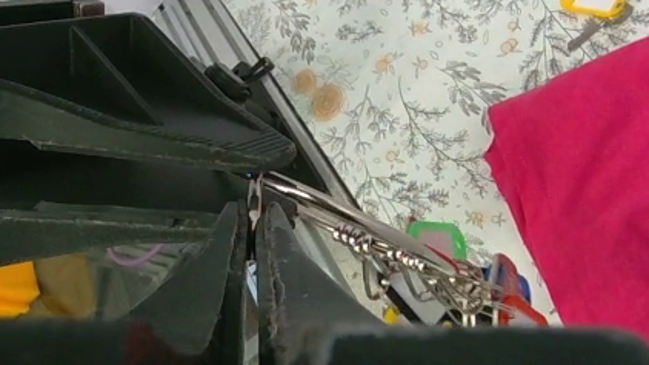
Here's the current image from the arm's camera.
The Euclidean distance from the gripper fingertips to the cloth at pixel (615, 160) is 35.0 centimetres.
